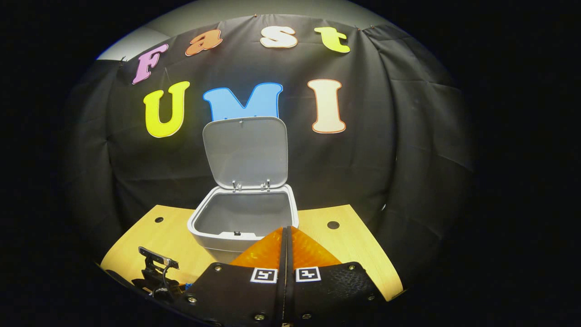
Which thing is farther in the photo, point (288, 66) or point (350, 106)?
point (350, 106)

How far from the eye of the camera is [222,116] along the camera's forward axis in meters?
0.547

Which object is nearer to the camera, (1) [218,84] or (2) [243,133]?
(2) [243,133]

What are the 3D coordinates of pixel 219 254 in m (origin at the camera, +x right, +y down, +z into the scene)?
(-0.131, 0.191, 0.197)

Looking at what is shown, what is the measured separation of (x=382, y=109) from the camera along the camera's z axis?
0.624 metres

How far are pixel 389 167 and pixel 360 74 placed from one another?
2.014ft

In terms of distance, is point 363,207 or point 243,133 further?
point 363,207

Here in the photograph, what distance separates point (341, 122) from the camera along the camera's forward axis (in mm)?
635

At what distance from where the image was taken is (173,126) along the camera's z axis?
0.489 metres

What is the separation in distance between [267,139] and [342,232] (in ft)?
1.666

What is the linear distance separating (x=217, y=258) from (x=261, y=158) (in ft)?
0.915

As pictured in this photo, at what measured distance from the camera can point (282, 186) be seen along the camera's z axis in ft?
1.220

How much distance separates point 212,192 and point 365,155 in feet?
2.339

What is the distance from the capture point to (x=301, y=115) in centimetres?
60.5

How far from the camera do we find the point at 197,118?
1.709ft

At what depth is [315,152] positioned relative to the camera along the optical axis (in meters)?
0.663

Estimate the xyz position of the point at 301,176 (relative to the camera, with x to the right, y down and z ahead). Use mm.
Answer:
(52, 72, 689)
